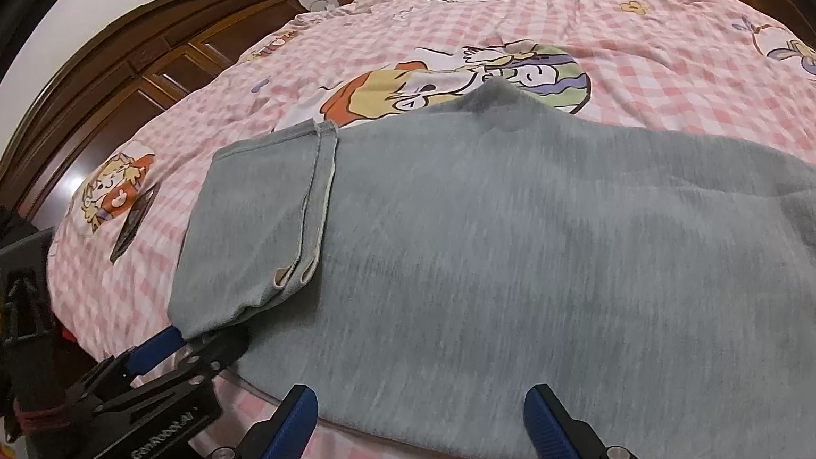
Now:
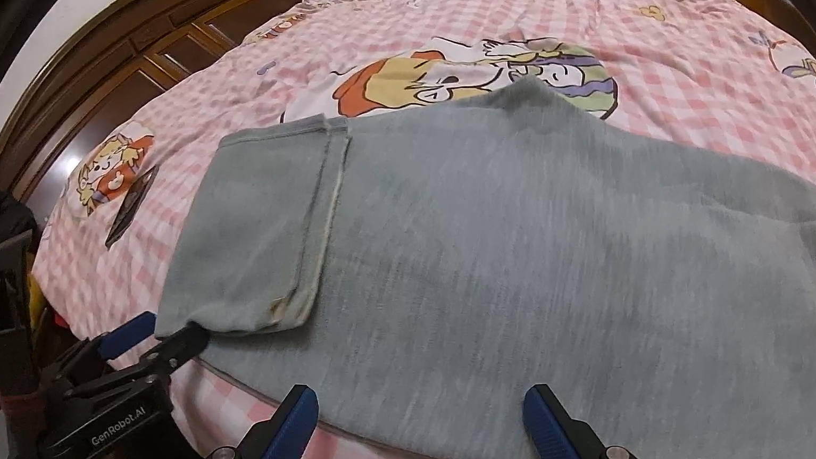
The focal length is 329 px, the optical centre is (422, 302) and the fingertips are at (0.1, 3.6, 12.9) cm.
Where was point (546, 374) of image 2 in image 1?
[507, 360]
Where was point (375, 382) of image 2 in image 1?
[347, 373]
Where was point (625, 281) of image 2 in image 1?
[587, 264]
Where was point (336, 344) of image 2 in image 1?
[313, 339]
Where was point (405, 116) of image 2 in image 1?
[380, 125]
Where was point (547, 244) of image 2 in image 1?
[506, 235]
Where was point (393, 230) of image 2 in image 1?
[362, 231]
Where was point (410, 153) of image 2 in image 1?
[382, 159]
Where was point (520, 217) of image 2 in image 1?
[481, 211]
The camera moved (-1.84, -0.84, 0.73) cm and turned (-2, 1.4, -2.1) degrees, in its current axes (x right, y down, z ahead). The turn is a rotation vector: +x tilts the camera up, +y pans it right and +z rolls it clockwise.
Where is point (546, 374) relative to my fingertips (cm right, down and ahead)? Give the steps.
In image 1: (507, 360)
Lens distortion: too large to triangulate
Estimated depth ≈ 11.6 cm
Right of the camera ≈ 4.7 cm
Down from the camera ≈ 2.7 cm
Offset = (right, down, depth) − fingertips = (4.7, 2.7, 11.6) − (0.1, 3.6, 12.9) = (4.6, -0.9, -1.3) cm
Would closing now pinch that exact spot? maybe
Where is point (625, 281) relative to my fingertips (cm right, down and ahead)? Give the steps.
In image 1: (587, 264)
Lens distortion: too large to triangulate
Estimated depth ≈ 11.6 cm
Right of the camera ≈ 8.3 cm
Down from the camera ≈ -0.9 cm
Offset = (right, down, depth) − fingertips = (8.3, -0.9, 11.6) − (0.1, 3.6, 12.9) = (8.2, -4.5, -1.3) cm
Would closing now pinch that exact spot? no
